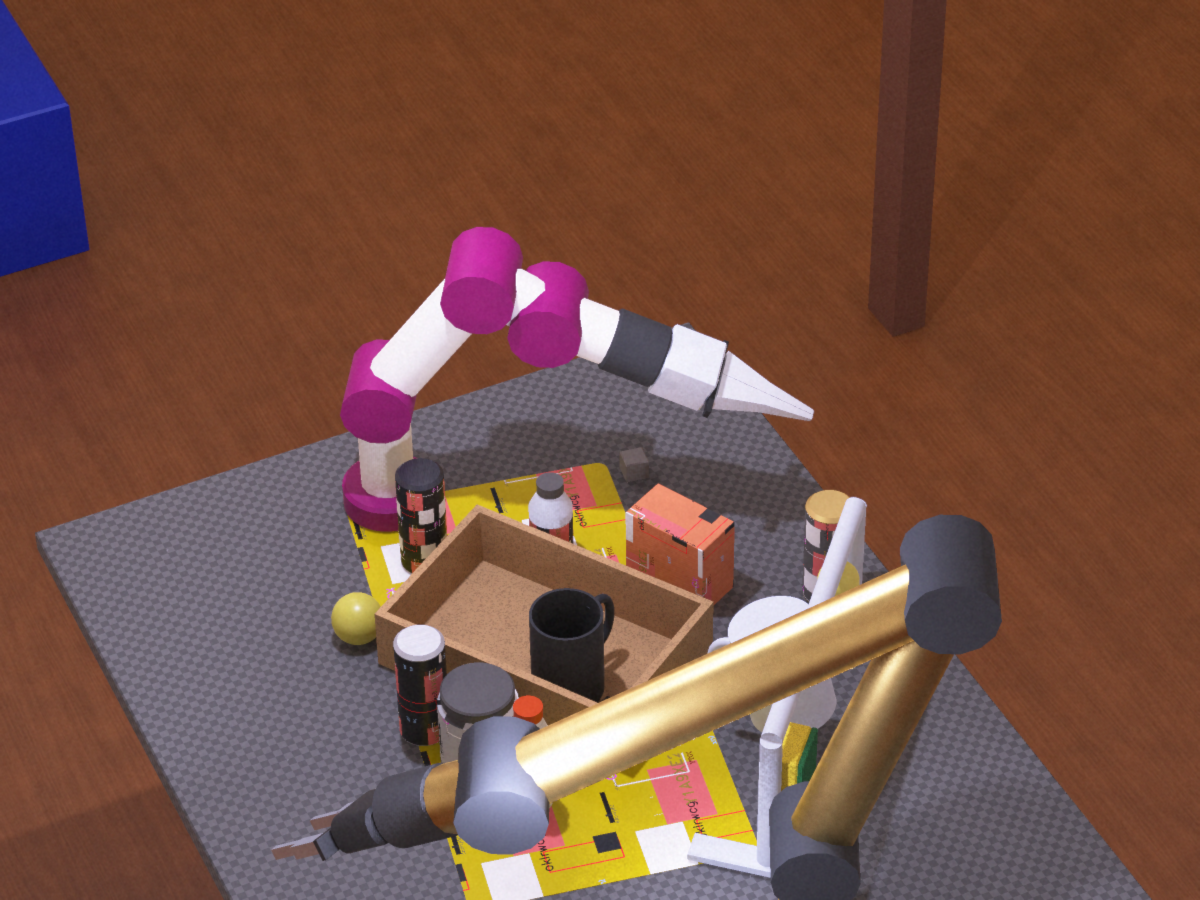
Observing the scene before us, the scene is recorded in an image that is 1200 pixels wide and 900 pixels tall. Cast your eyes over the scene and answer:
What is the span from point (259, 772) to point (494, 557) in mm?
388

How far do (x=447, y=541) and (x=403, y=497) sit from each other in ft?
0.222

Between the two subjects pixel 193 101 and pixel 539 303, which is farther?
pixel 193 101

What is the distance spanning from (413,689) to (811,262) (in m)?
1.885

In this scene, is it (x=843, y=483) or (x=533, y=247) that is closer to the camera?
(x=843, y=483)

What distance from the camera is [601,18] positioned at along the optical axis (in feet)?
18.814

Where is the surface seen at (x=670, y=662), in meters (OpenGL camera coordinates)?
(0.074, -0.223, -3.566)

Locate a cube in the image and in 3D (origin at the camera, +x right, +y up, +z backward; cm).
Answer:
(634, 464), at (3.9, -1.6, -385.3)

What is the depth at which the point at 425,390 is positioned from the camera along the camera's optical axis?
16.464 feet

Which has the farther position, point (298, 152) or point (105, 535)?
point (298, 152)

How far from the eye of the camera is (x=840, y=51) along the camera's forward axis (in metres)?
5.654

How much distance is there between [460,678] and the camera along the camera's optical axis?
3.485m

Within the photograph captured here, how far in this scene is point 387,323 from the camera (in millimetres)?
5136

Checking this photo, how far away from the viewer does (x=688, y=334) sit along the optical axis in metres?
3.659

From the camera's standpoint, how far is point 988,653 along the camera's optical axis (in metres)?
4.596

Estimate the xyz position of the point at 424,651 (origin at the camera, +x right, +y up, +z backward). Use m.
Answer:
(-0.180, -0.206, -3.479)

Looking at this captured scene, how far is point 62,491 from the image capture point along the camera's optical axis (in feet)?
15.949

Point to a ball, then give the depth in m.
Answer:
(355, 618), 3.640 m

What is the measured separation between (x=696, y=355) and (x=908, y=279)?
143.3 centimetres
